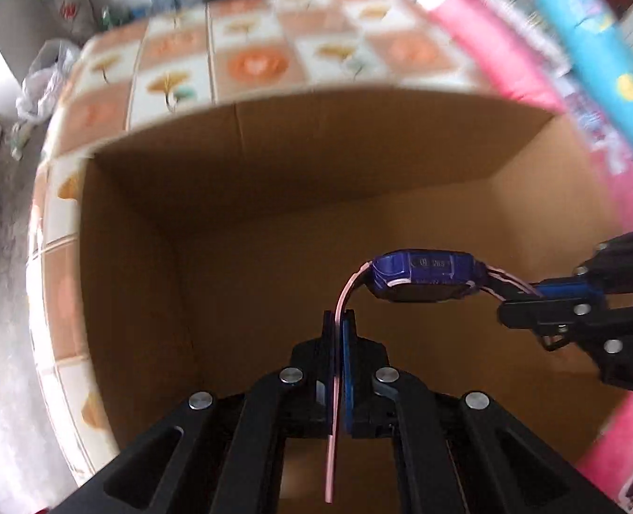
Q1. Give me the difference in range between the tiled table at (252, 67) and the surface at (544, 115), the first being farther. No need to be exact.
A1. The gap is 11 cm.

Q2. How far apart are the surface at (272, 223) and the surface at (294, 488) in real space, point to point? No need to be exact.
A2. Roughly 19 cm in a straight line.

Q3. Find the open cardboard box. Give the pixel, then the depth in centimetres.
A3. (158, 241), 16 cm

